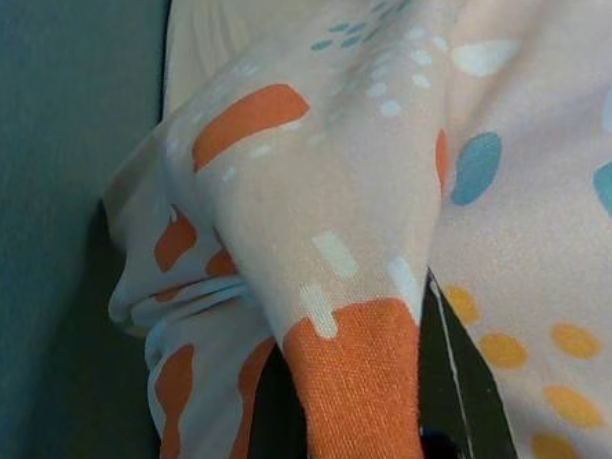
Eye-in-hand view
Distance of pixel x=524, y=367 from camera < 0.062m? No.
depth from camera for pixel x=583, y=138 0.116m.
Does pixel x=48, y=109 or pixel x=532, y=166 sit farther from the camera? Pixel x=48, y=109.
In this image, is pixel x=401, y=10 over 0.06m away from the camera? Yes.
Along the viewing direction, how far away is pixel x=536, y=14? 0.143m.
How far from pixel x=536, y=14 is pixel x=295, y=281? 0.113m.
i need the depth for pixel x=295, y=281 0.073m.
